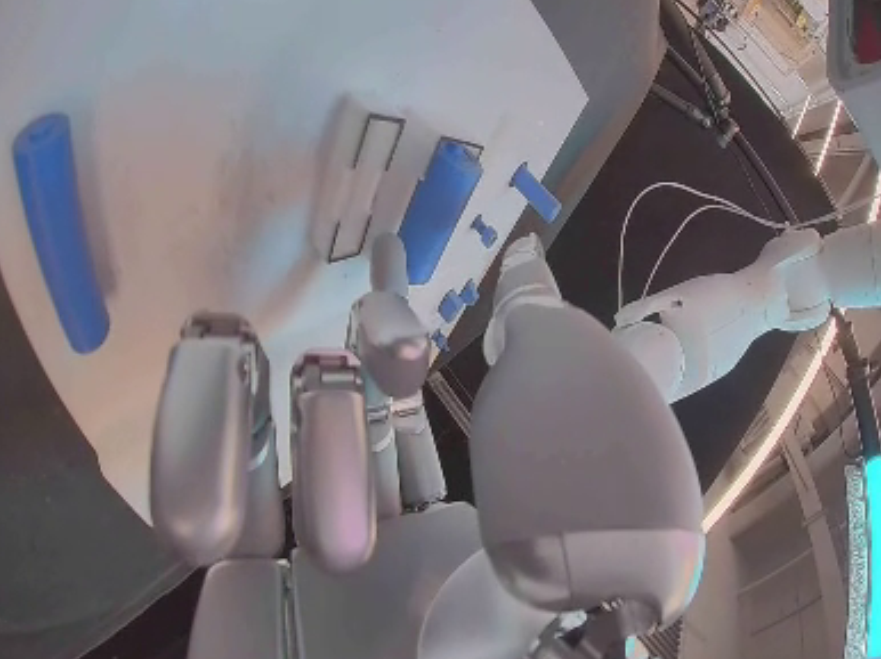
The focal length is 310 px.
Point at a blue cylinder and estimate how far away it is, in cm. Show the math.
Pixel: (448, 185)
Edge pixels: (410, 199), (458, 222)
Span in pixels = √((458 - 410)² + (222 - 199)²) = 53 px
Real span ≈ 2.4 cm
Depth = focal length × real span / span in pixels = 310 × 2.4 / 53 = 14.0 cm
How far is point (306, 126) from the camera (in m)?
0.088
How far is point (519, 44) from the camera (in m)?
0.141
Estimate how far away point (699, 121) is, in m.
0.492
